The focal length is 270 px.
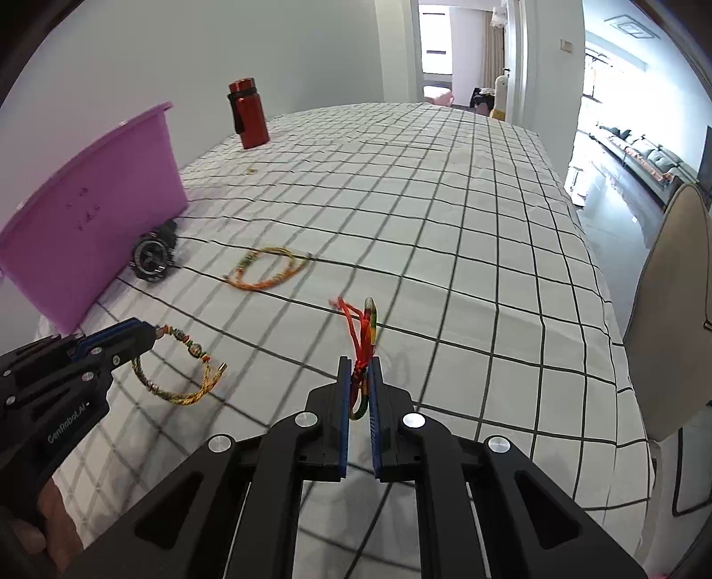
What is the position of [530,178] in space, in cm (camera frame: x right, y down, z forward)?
(27.6, -20.0, 33.8)

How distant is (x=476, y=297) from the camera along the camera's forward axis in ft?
0.652

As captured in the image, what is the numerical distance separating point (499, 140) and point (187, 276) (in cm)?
64.7

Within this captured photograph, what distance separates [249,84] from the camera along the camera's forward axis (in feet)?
1.457

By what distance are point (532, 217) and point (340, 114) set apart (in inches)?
27.86

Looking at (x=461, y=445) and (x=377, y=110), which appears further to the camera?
(x=377, y=110)

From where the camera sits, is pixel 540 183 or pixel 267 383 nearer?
pixel 267 383

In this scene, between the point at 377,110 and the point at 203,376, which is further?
the point at 377,110

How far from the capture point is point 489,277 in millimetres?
211

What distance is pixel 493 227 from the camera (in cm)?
25.6

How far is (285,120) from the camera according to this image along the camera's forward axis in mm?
748

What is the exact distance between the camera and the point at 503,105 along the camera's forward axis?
2.413 meters

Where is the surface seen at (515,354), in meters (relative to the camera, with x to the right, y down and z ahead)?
(0.109, 0.034, 0.163)

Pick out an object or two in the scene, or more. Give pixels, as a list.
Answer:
- beaded bracelet (182, 379)
- red cord bracelet (363, 329)

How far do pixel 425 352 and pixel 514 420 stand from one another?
0.075 m

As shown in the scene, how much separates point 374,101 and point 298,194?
1.752 metres

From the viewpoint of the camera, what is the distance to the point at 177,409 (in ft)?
0.516

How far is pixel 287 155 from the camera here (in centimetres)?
46.0
